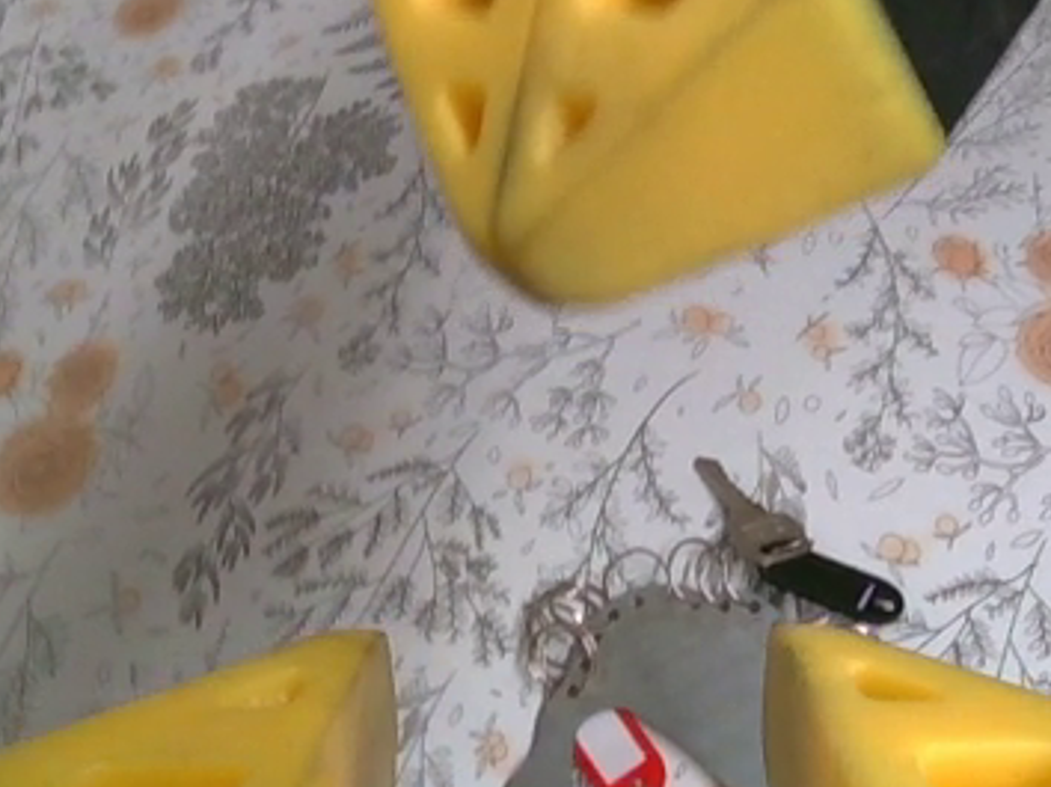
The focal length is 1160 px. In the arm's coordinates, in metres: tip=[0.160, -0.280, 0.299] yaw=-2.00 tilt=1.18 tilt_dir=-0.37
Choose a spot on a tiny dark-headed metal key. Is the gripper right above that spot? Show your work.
Tiny dark-headed metal key: pixel (791, 559)
Where the gripper would land: below the picture
Error right in the picture ≈ 0.032 m
Error up in the picture ≈ 0.141 m
Picture right, in the arm's axes = (cos(yaw), sin(yaw)) = (cos(-2.00), sin(-2.00)) = (-0.416, -0.909)
Picture up, in the arm's axes = (-sin(yaw), cos(yaw)) = (0.909, -0.416)
Move = error right * picture right + error up * picture up = 0.032 * (-0.416, -0.909) + 0.141 * (0.909, -0.416) = (0.115, -0.088) m
New position = tip + move = (0.160, -0.280) + (0.115, -0.088) = (0.275, -0.368) m
Length of the move = sqrt(0.115^2 + (-0.088)^2) = 0.145 m
Lined up (within 0.02 m)? 0.145 >= 0.02, so no
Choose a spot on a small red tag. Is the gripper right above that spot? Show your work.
Small red tag: pixel (616, 761)
Where the gripper would land: below the picture
Error right in the picture ≈ -0.029 m
Error up in the picture ≈ 0.082 m
Picture right, in the arm's axes = (cos(yaw), sin(yaw)) = (cos(-2.00), sin(-2.00)) = (-0.416, -0.909)
Picture up, in the arm's axes = (-sin(yaw), cos(yaw)) = (0.909, -0.416)
Move = error right * picture right + error up * picture up = -0.029 * (-0.416, -0.909) + 0.082 * (0.909, -0.416) = (0.087, -0.008) m
New position = tip + move = (0.160, -0.280) + (0.087, -0.008) = (0.247, -0.288) m
Length of the move = sqrt(0.087^2 + (-0.008)^2) = 0.087 m
Lined up (within 0.02 m)? 0.087 >= 0.02, so no
